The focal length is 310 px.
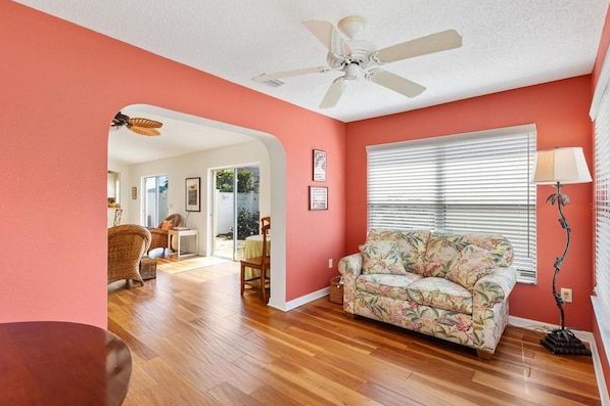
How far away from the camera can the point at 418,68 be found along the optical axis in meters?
2.72

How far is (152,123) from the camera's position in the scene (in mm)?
3544

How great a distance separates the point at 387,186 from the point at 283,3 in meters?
2.85

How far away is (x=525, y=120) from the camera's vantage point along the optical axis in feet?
10.4

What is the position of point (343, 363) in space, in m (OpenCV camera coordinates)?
(0.30, 1.26, 2.44)

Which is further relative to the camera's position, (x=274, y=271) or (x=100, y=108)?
(x=274, y=271)

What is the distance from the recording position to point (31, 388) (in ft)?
2.29

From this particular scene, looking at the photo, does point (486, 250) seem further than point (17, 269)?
Yes

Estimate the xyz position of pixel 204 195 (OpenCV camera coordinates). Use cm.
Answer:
(-222, -16, 687)

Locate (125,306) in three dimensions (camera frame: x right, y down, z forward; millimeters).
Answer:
(-2148, 1232, 3680)

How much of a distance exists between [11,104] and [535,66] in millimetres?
3834

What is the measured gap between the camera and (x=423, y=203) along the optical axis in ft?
12.9

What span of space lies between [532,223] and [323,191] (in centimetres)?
230

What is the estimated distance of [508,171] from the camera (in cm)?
332

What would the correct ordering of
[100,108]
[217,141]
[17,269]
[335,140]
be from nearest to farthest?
[17,269]
[100,108]
[335,140]
[217,141]

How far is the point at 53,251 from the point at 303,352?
1963mm

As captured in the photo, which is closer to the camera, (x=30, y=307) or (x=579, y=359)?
(x=30, y=307)

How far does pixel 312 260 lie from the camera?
13.2ft

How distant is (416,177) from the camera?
157 inches

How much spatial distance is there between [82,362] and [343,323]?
2.74 metres

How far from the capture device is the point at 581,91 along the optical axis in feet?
9.53

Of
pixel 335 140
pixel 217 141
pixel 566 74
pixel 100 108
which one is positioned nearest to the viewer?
pixel 100 108

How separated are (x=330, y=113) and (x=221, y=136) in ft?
8.06
